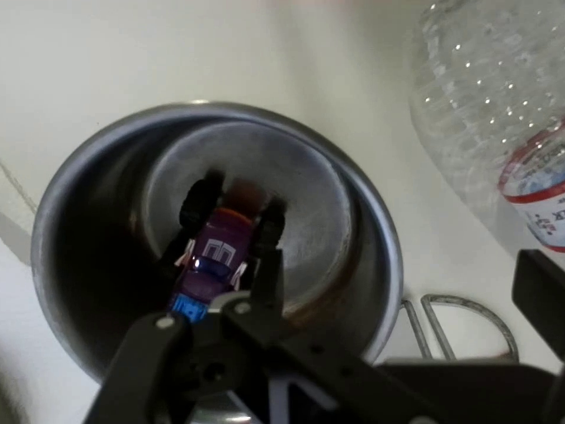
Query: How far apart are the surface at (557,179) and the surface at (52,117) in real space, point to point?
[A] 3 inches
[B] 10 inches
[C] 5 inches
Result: B
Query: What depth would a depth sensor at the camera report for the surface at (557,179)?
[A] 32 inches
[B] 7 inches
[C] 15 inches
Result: B
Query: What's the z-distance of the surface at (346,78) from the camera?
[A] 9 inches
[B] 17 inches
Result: A
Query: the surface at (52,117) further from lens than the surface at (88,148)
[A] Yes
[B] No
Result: A
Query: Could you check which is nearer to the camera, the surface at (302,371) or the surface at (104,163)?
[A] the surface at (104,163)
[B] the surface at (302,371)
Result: B
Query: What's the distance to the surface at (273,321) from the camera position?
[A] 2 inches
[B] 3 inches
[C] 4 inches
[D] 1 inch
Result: C
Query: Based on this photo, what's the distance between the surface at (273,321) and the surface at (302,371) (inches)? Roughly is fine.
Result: 1 inch
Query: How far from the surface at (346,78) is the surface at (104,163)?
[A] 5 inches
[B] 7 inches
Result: A
